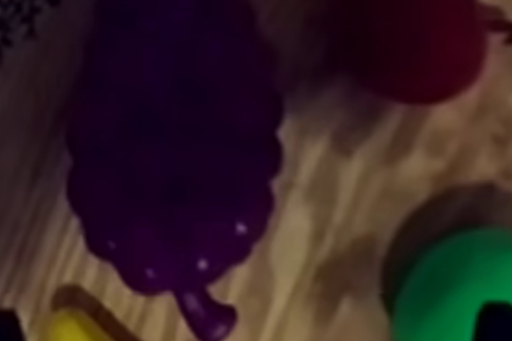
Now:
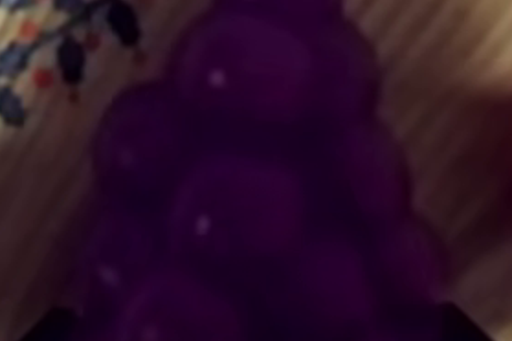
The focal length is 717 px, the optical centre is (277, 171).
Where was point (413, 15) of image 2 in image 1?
out of view
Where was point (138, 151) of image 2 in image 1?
out of view
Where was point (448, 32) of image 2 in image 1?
out of view
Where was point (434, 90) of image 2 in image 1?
out of view
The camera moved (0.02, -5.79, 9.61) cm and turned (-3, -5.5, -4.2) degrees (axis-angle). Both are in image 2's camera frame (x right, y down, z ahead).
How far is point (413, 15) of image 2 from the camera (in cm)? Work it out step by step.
Same point in image 1: out of view, so can't triangulate
Depth by eye ≈ 11.7 cm
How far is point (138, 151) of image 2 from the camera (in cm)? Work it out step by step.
Same point in image 1: out of view, so can't triangulate
Depth by eye ≈ 9.6 cm
